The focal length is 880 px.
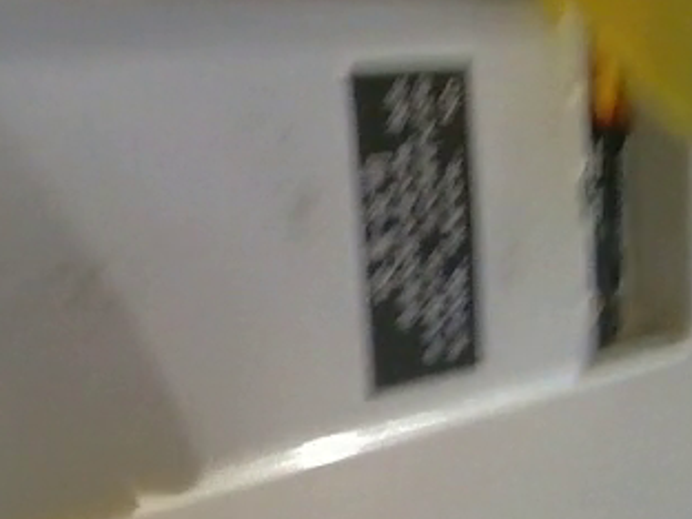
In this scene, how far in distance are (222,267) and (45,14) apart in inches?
1.27

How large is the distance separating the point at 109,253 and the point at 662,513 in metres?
0.12

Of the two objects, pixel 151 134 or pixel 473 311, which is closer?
pixel 151 134

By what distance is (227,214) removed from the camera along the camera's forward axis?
0.09m

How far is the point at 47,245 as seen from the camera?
0.08m

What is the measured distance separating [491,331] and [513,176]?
19 millimetres

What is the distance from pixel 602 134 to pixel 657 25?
0.03m

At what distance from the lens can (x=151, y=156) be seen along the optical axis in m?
0.08

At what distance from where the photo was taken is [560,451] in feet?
0.48

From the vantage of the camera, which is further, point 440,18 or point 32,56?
point 440,18

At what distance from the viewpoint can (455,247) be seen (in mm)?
105

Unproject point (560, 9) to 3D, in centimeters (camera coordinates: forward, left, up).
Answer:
(11.2, -2.6, 3.1)

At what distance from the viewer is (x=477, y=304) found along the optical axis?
10.8cm

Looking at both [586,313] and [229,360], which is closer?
[229,360]

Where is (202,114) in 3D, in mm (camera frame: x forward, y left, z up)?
(86, 14, 14)

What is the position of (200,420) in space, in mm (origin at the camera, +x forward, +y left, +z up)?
(88, 15, -16)

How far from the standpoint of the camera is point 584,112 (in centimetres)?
11.6

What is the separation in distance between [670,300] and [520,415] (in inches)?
1.12

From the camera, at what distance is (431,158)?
0.334 ft

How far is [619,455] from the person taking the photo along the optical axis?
156 mm

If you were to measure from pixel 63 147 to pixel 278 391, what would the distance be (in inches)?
1.34
